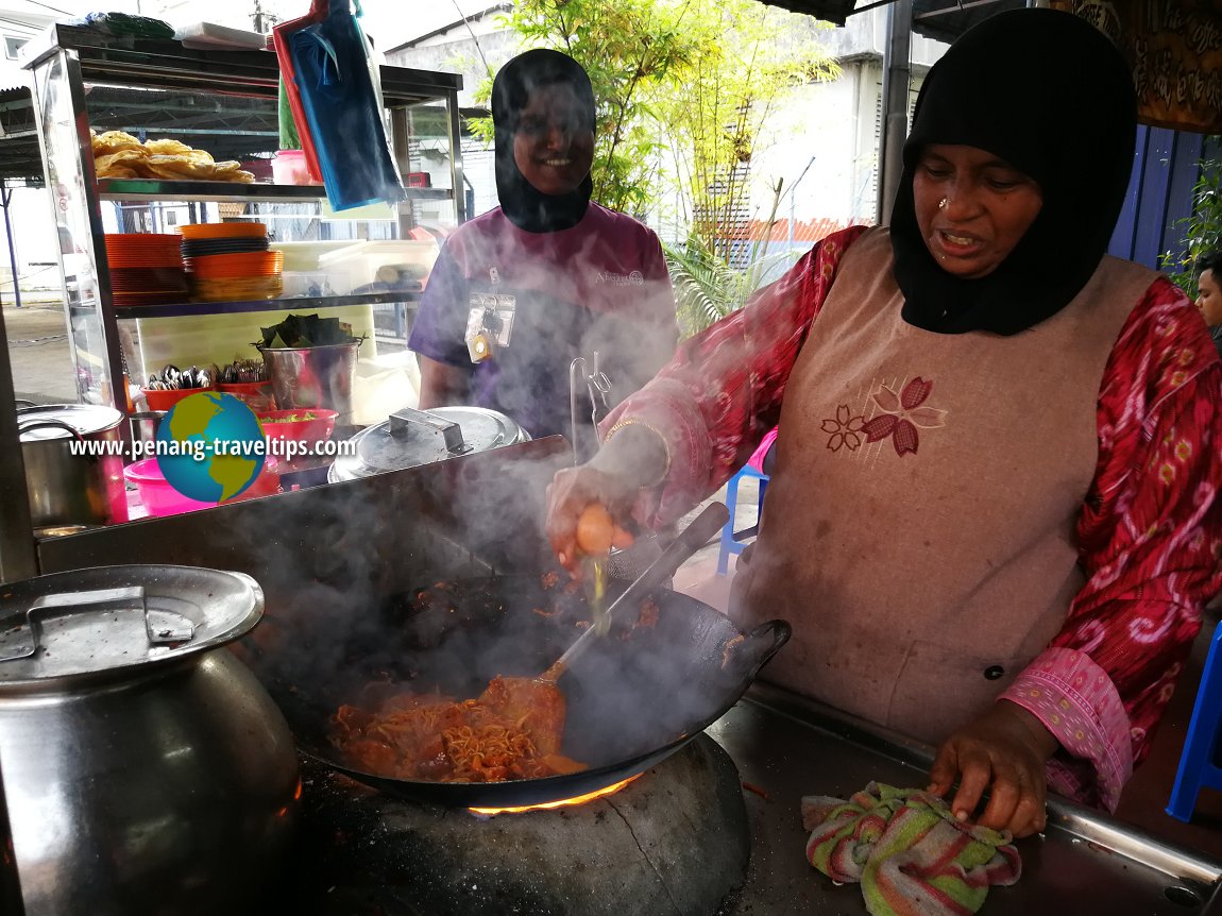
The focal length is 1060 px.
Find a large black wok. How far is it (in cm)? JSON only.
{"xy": [522, 640], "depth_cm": 125.2}
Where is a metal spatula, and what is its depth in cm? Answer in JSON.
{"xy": [649, 578], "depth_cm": 118.4}
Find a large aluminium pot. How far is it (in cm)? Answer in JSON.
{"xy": [424, 440], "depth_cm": 168.7}
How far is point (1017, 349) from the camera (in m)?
1.225
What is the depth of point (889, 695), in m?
1.290
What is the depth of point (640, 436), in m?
1.308
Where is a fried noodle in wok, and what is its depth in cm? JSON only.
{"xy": [461, 734], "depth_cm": 104.0}
